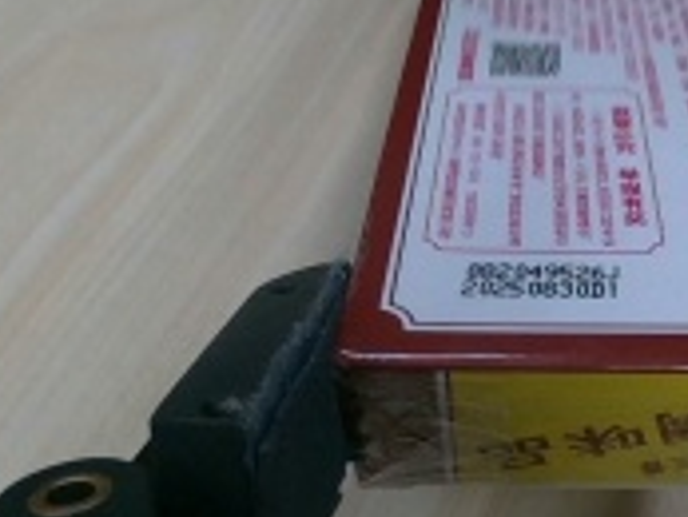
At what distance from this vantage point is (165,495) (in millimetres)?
69

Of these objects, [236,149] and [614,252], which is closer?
[614,252]

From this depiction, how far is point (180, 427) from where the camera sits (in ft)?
0.220

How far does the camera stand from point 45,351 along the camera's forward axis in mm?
168

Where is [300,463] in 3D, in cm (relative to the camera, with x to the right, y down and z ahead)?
(-0.3, 1.8, 7.6)

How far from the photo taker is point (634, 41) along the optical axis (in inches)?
5.02

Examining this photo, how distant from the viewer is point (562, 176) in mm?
93

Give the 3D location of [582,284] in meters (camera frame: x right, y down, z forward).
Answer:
(0.022, 0.002, 0.079)

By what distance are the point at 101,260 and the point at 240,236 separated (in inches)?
1.02

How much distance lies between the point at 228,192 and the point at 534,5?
71 millimetres

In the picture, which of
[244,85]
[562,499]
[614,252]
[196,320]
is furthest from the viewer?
[244,85]

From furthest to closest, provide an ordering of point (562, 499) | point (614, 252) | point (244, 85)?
1. point (244, 85)
2. point (562, 499)
3. point (614, 252)

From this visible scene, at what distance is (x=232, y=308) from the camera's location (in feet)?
0.546

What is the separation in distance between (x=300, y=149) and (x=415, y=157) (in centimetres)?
8.7

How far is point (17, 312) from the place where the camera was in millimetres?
173

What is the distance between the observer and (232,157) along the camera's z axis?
185 millimetres

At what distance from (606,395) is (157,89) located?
0.477 ft

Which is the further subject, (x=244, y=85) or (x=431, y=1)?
(x=244, y=85)

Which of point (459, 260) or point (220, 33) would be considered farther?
point (220, 33)

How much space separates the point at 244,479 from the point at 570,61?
3.25 inches

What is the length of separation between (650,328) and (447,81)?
0.055 meters

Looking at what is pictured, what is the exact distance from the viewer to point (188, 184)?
0.599 ft

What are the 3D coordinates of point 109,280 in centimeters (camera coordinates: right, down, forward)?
(-4.2, 0.4, 17.4)
